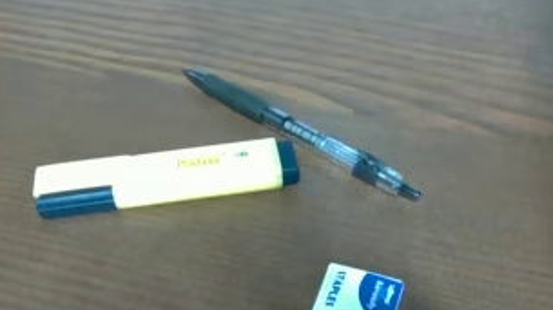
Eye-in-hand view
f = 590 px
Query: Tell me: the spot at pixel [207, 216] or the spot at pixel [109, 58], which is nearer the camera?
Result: The spot at pixel [207, 216].
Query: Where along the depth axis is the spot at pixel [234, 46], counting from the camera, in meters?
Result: 0.351 m.
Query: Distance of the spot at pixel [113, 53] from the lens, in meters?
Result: 0.347 m.
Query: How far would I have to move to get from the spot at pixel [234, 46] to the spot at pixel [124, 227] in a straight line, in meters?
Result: 0.137 m.
